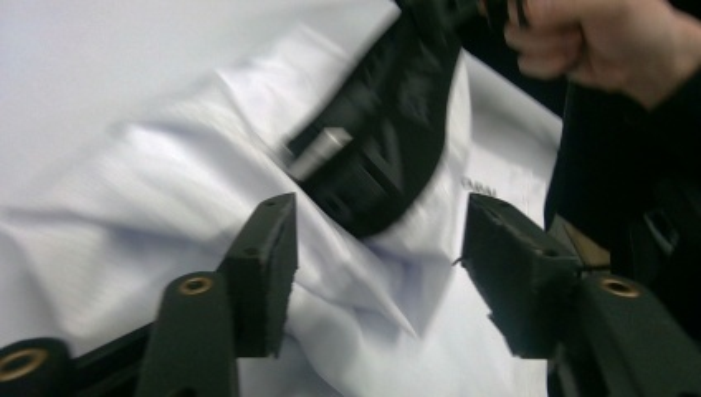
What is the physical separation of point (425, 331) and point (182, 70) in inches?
6.92

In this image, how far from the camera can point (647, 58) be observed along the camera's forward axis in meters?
0.239

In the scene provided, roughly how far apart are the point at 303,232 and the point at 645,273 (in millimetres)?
884

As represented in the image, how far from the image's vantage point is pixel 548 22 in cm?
21.1

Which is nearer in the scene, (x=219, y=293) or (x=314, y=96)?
(x=219, y=293)

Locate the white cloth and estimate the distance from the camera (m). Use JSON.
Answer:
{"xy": [149, 181], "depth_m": 0.113}

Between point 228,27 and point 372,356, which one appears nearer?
point 372,356

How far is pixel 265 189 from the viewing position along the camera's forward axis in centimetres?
12.5

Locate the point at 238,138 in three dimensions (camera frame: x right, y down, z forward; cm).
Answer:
(-3.9, -2.1, 12.7)

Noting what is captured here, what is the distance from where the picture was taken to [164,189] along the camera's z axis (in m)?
0.114

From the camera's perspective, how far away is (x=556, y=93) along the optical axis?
39.0cm

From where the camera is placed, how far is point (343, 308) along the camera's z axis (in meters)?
0.130

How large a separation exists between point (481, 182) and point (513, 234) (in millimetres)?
168

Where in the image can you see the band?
(389,141)

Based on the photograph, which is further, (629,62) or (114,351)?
(629,62)

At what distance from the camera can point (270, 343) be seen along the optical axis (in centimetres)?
7.0

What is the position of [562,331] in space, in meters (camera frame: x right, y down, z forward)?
(0.041, 0.026, 0.069)

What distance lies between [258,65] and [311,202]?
0.130 m

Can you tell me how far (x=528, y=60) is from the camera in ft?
0.836
